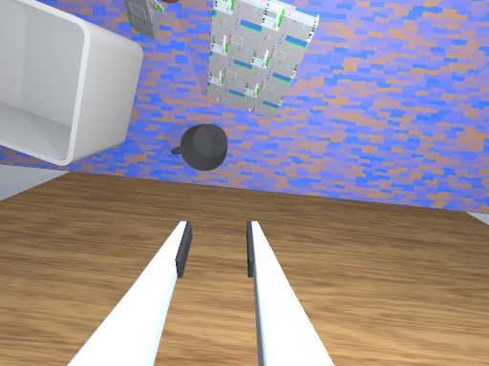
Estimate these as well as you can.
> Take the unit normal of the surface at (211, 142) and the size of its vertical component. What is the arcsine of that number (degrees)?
Around 90°.
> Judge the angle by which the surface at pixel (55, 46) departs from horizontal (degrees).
Around 0°.
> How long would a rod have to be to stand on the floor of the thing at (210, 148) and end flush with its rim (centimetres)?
Around 8 cm.
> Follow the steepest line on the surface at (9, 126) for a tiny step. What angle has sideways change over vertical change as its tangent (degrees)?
Around 0°.
